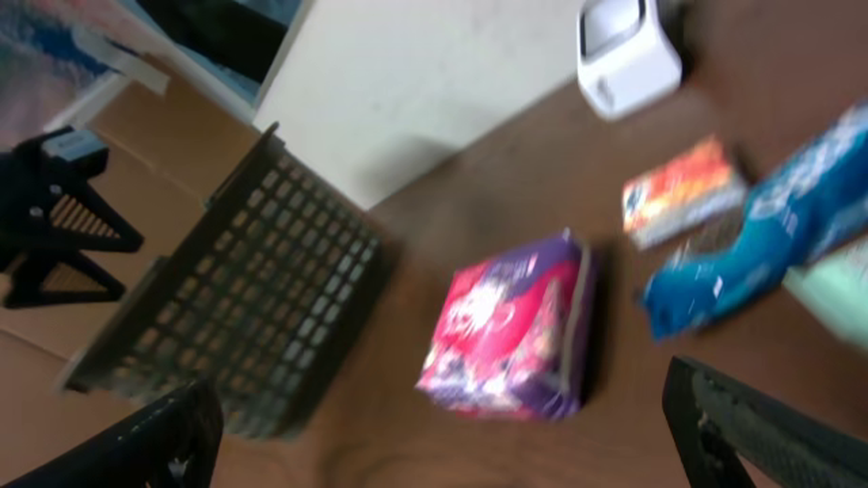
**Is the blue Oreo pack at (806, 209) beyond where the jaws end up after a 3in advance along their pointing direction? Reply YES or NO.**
YES

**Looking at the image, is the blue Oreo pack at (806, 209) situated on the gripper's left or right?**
right

